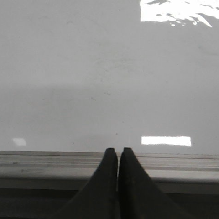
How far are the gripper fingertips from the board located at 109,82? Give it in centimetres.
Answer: Something like 8.2 centimetres.
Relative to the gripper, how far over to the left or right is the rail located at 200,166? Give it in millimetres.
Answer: Around 63 millimetres to the right.
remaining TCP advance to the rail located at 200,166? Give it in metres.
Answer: The rail located at 200,166: 0.045 metres.
